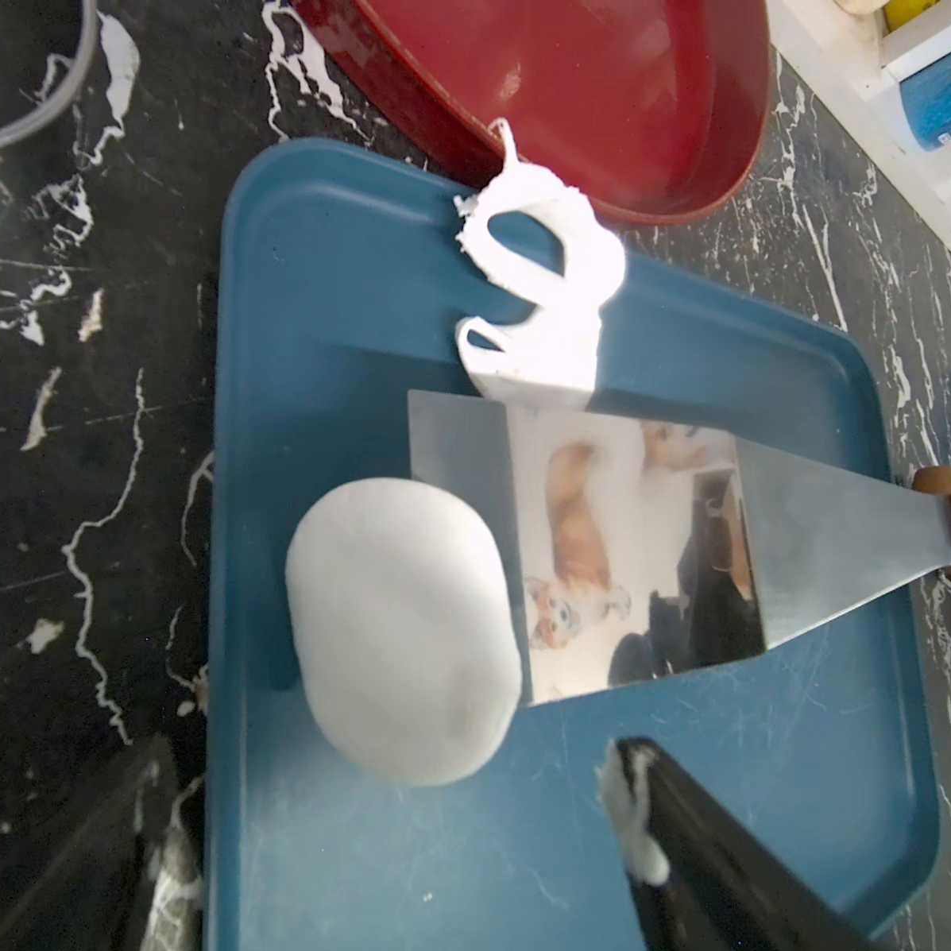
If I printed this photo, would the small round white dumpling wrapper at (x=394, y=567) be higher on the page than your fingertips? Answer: Yes
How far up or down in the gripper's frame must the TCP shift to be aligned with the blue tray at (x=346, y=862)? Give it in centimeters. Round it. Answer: 6 cm down
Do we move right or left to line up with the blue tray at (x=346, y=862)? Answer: Left
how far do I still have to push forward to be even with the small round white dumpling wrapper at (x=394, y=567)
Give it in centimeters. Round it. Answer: 3 cm
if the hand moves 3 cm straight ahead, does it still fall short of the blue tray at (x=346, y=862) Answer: No
